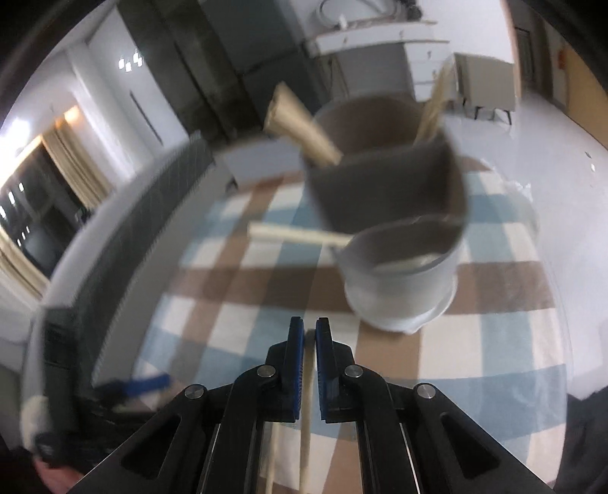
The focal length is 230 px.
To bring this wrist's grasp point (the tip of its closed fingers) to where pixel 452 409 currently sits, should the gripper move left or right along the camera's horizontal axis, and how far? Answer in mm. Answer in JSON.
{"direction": "right", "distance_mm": 45}

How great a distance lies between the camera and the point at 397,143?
15.5 cm

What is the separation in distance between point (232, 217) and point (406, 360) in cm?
39.3

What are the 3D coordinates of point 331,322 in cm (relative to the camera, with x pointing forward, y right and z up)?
(23.9, 2.2, -6.1)

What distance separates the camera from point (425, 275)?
0.13 meters

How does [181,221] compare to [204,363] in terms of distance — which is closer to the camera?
[204,363]

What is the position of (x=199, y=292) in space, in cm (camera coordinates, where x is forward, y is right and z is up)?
(33.9, -17.3, -4.5)

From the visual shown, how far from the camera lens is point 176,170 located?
0.82 metres

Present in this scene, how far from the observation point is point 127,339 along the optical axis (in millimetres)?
588

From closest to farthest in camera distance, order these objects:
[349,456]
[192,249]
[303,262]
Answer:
[349,456] < [303,262] < [192,249]

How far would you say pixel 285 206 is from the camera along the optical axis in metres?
0.40

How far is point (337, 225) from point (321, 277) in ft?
0.39

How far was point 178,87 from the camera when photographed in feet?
4.51

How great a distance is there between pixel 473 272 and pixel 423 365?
117 millimetres

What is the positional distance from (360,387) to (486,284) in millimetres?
213

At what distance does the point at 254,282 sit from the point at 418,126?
10.45 inches

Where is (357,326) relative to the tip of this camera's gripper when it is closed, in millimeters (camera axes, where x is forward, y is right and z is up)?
(98, 46, -26)

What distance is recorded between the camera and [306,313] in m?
0.26

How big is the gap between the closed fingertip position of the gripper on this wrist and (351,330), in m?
0.11

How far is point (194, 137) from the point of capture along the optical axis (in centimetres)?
90.4

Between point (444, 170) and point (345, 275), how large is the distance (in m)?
0.11

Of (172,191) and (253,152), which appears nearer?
(172,191)

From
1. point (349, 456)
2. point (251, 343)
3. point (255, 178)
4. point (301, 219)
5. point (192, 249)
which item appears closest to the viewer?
point (349, 456)

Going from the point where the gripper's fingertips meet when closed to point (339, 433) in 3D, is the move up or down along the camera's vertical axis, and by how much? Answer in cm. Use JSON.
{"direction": "down", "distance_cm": 11.2}

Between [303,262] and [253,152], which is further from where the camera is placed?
[253,152]

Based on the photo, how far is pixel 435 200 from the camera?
0.16 metres

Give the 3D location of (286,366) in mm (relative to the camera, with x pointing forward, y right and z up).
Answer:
(84, -9, -39)
